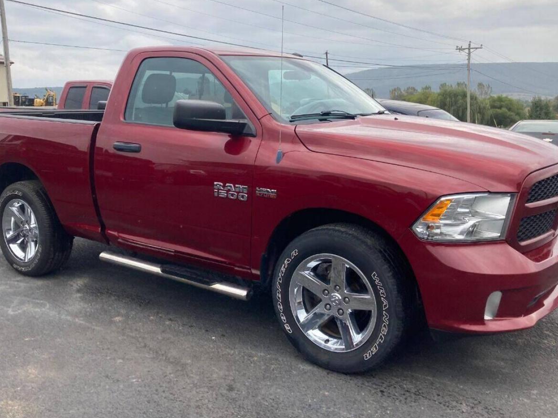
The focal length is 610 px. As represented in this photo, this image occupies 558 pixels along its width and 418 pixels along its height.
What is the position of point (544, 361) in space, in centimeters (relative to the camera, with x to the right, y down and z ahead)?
(166, 95, 390)

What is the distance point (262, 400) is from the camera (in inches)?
132

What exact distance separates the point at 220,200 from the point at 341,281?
0.97 m

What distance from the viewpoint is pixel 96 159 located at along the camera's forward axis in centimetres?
463

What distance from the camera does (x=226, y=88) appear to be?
13.6ft

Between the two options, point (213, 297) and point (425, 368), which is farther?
point (213, 297)

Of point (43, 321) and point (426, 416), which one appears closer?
point (426, 416)

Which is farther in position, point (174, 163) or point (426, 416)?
point (174, 163)

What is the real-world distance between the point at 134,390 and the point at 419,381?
1.63 meters

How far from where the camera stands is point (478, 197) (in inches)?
125

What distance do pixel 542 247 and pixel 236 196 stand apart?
1.82m

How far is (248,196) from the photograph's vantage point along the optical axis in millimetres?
3845

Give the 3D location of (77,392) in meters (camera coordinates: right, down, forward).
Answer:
(-1.12, 1.02, 3.40)

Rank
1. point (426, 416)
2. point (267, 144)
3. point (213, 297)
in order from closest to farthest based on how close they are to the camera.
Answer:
point (426, 416), point (267, 144), point (213, 297)

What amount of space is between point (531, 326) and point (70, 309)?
326cm

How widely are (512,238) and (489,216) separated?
0.62ft

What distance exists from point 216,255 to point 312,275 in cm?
78

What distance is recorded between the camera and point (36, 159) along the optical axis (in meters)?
5.13

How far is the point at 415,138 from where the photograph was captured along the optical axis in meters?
3.62

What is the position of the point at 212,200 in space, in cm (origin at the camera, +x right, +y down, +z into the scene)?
(-44, -5, 402)

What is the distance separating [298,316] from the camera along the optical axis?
376 cm

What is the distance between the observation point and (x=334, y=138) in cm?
365

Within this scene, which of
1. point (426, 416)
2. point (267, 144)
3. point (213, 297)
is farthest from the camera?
point (213, 297)
